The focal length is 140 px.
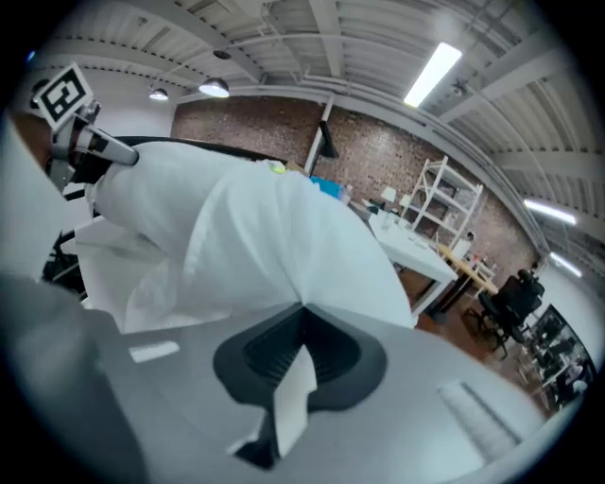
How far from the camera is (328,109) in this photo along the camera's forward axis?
7.063 feet

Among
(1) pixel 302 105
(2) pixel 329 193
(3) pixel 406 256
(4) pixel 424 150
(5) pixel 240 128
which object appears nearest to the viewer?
(3) pixel 406 256

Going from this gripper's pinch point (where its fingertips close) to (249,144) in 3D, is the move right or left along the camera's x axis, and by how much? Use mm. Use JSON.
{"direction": "left", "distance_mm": 1299}

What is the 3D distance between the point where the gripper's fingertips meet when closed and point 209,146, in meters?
1.23

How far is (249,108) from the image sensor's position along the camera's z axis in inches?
103.59

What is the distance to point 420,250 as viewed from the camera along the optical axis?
30.00 inches

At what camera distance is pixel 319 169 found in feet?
9.00

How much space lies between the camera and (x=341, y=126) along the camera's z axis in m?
2.32

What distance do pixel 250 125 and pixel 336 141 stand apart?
2.08 m

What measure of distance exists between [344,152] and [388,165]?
0.88 meters

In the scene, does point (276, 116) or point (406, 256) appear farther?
point (276, 116)

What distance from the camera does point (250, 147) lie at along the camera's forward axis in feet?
9.78

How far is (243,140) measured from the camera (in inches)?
116.65

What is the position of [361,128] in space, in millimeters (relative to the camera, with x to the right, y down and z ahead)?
(1112, -2078, 2226)

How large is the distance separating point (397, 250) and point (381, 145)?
2.60 metres

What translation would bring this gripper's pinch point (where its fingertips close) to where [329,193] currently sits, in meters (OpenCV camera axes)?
(0.206, -0.386, 0.948)

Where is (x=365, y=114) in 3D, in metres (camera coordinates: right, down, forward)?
(1.187, -2.337, 2.108)

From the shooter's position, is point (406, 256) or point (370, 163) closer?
point (406, 256)

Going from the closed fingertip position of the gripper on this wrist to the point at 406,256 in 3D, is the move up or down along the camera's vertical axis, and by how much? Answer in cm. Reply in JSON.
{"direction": "down", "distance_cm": 5.2}

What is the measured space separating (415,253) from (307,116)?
10.334 feet

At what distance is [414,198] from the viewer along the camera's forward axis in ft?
7.72

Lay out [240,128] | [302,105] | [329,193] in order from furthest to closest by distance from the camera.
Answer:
[240,128]
[302,105]
[329,193]

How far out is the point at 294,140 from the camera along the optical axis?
2.68m

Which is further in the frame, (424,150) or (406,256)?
(424,150)

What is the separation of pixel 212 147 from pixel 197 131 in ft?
14.39

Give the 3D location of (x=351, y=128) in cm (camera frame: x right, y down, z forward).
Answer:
(92.1, -209.6, 228.4)

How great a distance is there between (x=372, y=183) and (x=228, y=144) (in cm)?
364.9
